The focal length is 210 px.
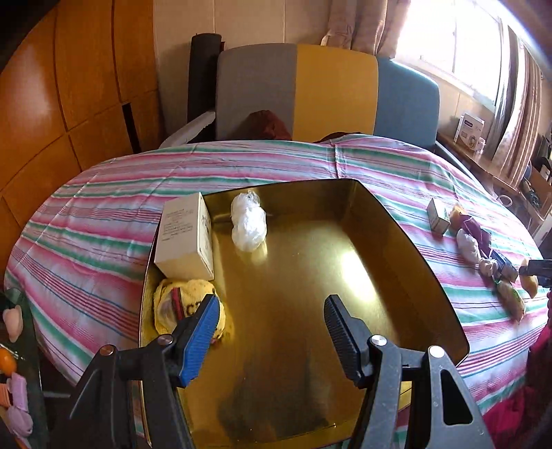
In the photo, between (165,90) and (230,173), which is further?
(165,90)

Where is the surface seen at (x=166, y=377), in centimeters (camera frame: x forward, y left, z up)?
(5.3, 3.5, -4.6)

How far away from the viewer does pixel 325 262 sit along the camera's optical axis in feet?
0.820

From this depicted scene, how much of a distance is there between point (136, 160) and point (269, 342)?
1.921ft

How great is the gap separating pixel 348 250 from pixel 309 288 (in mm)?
78

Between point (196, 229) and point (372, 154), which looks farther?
point (372, 154)

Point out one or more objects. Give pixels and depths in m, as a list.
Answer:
- gold tin [407,238]: 0.204 m

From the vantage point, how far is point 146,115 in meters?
0.919

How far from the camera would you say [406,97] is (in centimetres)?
67.3

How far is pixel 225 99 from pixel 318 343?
1026 millimetres

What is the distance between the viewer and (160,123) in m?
1.065

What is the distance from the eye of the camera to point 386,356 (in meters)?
0.062

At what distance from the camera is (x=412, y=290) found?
0.199 m

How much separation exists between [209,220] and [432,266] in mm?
330

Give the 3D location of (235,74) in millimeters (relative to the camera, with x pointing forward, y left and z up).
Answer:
(743, 167, 757)

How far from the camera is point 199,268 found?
0.202 m

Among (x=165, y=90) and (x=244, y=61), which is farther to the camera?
(x=165, y=90)

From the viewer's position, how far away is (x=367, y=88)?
27.41 inches
